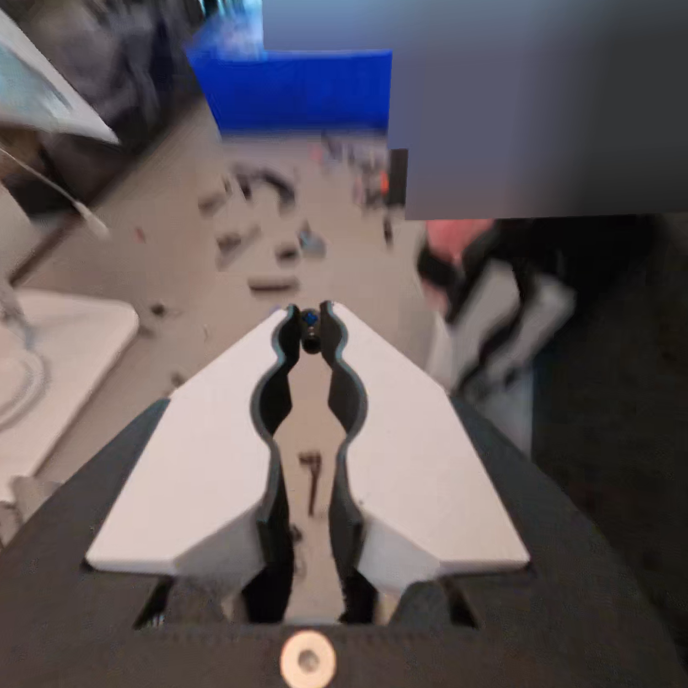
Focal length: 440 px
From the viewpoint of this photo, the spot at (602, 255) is 235 mm away.
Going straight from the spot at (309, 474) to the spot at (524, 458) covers 220 mm.
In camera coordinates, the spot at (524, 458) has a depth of 81 mm.
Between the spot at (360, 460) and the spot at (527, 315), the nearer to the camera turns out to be the spot at (360, 460).
